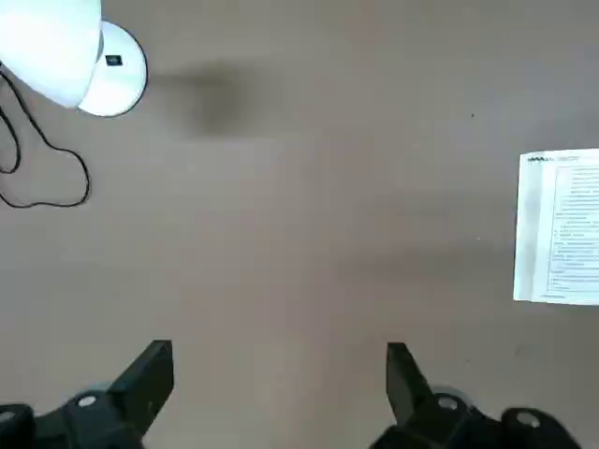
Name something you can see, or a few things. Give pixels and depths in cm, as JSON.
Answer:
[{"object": "white lamp", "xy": [70, 55], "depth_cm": 29.6}, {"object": "book", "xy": [562, 227], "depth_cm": 55.7}]

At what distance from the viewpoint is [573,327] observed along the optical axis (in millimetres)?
602

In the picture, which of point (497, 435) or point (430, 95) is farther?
point (430, 95)

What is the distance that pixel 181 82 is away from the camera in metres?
0.57

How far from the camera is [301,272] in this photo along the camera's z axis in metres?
0.61

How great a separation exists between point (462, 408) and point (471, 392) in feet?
2.09

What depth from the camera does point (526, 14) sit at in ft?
1.74

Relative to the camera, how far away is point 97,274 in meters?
0.62

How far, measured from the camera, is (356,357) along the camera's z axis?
2.056 ft

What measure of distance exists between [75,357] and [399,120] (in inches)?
27.38

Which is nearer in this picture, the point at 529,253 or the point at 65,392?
the point at 529,253

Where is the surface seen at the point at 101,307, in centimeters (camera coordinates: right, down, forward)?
(-35.0, 13.7, 63.3)

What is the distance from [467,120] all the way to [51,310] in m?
0.77

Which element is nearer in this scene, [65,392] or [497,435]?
[497,435]

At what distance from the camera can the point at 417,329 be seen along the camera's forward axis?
0.61 meters

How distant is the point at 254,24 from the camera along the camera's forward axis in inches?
21.57

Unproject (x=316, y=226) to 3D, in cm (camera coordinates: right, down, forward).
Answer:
(2.6, -0.5, 59.3)

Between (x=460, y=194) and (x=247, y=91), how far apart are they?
372mm
